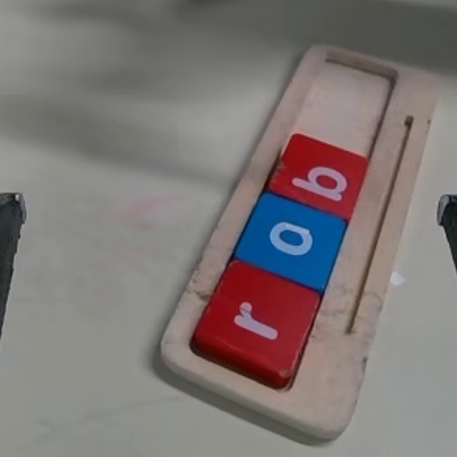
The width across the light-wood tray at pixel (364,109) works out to six centimetres.
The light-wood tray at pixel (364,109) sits twenty-seven centimetres from the camera.
